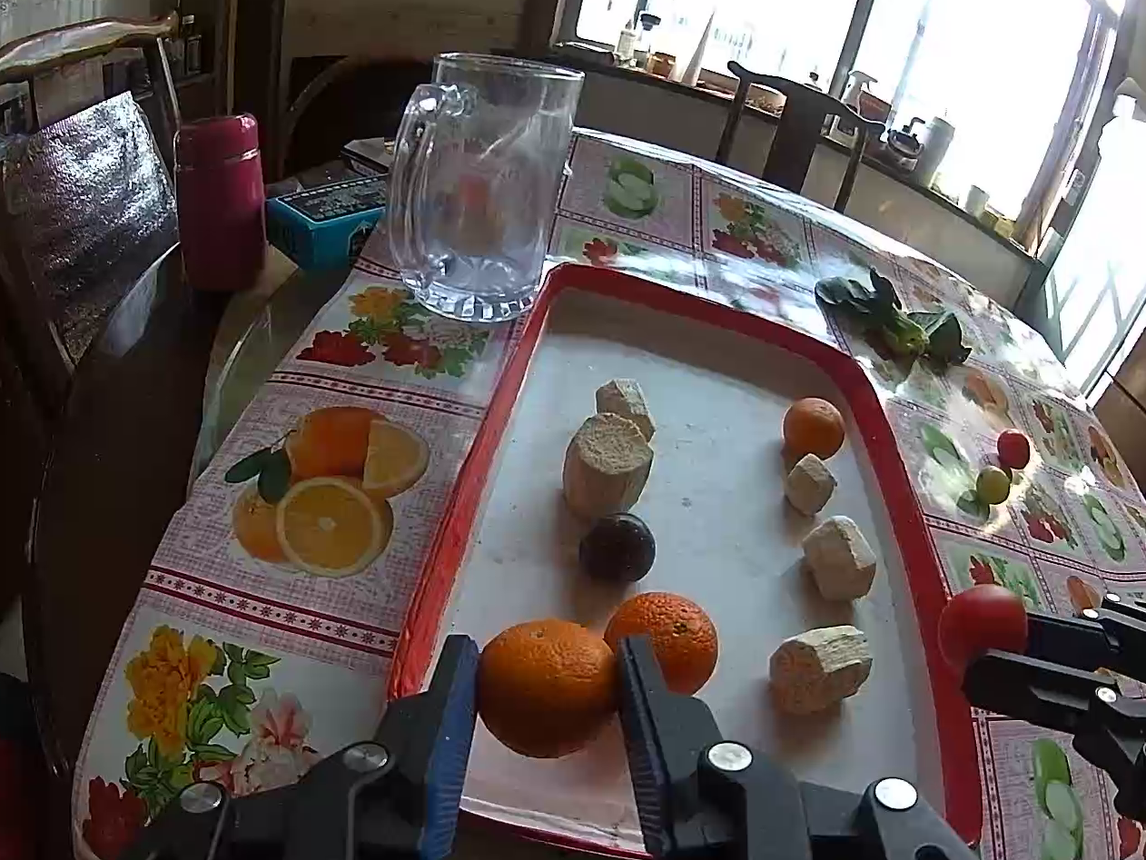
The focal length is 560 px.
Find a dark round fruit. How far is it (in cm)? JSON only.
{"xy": [617, 545], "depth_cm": 19.2}
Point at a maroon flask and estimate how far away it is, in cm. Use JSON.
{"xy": [219, 198], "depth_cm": 29.7}
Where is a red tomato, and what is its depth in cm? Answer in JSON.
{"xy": [983, 626], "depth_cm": 12.8}
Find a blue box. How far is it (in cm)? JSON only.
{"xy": [324, 220], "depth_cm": 30.7}
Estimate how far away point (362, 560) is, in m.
0.20
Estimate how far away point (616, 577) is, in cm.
19.6
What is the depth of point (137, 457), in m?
0.24
